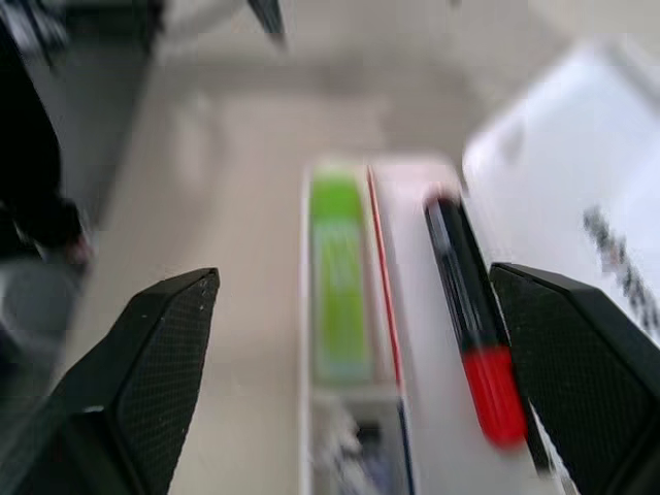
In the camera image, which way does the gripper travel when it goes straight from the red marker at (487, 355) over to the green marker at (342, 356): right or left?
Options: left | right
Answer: left
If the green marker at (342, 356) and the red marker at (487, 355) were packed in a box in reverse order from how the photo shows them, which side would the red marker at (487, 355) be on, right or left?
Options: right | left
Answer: left
